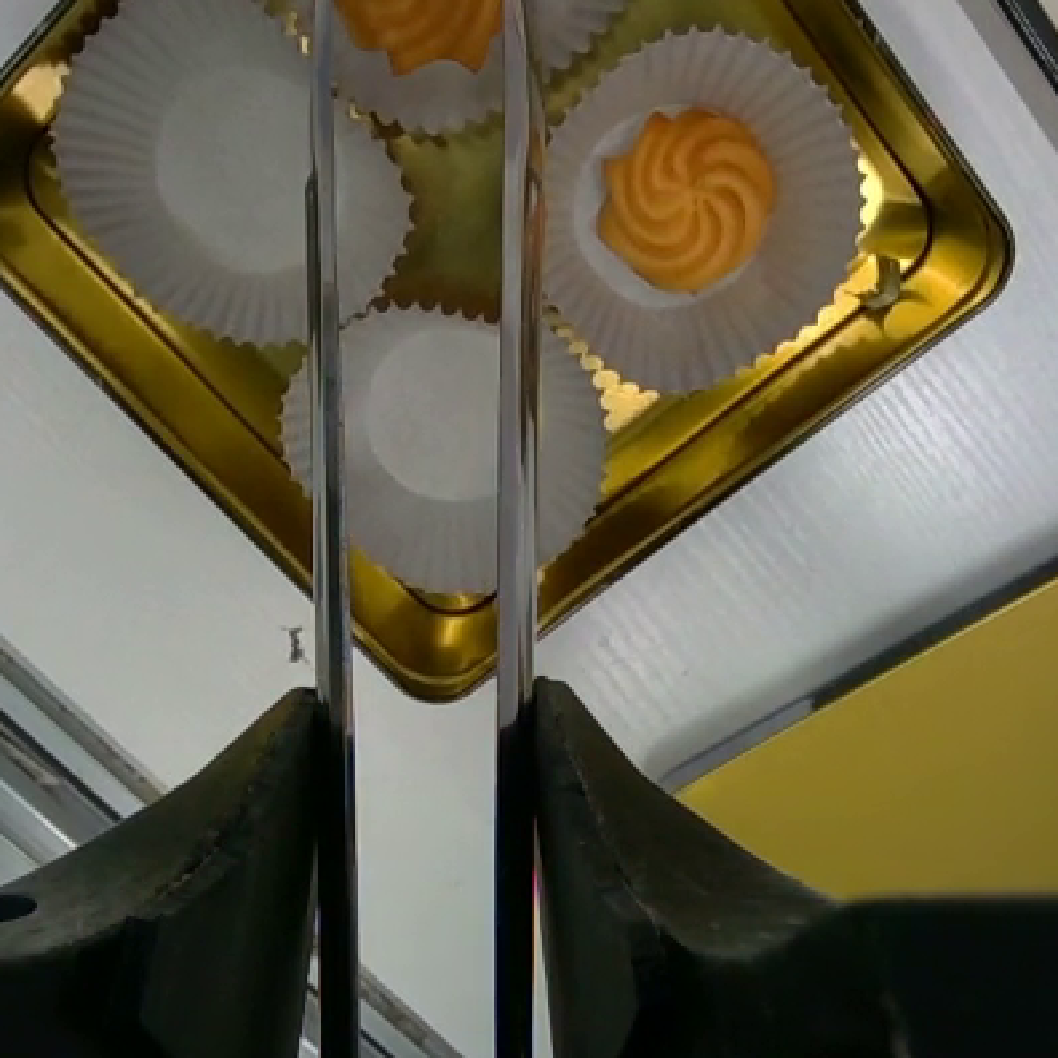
camera fixed. does the orange cookie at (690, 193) move left or right to get centred horizontally?
Options: left | right
left
In the robot's view, is the orange cookie wider than 79 mm?
Options: No | Yes
No
